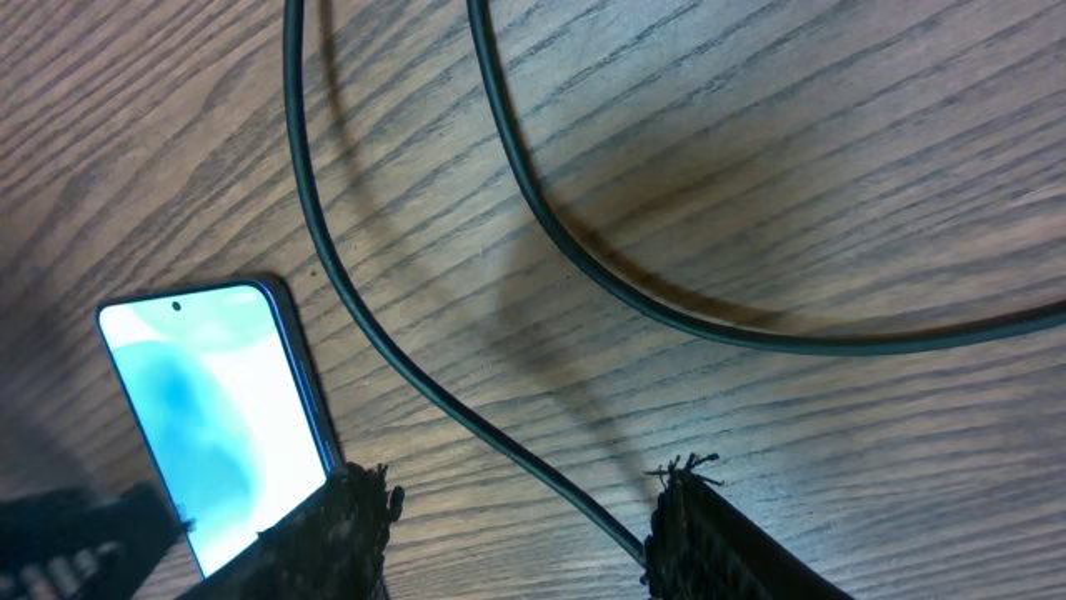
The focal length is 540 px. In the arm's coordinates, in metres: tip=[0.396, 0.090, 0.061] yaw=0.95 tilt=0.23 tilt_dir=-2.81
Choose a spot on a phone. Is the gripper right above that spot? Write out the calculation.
Phone: pixel (205, 344)
Going straight down, the gripper lands at: (573, 348)
Gap right in the picture: about -0.121 m
Gap up in the picture: about -0.006 m
Picture right, in the arm's axes = (cos(yaw), sin(yaw)) = (cos(0.95), sin(0.95)) = (0.582, 0.813)
Picture up, in the arm's axes = (-sin(yaw), cos(yaw)) = (-0.813, 0.582)
Move = gap right * picture right + gap up * picture up = -0.121 * (0.582, 0.813) + (-0.006) * (-0.813, 0.582) = (-0.066, -0.102) m
Goal = tip + move = (0.396, 0.090) + (-0.066, -0.102) = (0.330, -0.012) m
Distance to move = sqrt((-0.066)^2 + (-0.102)^2) = 0.121 m
Lined up (within 0.02 m)? 0.121 >= 0.02, so no
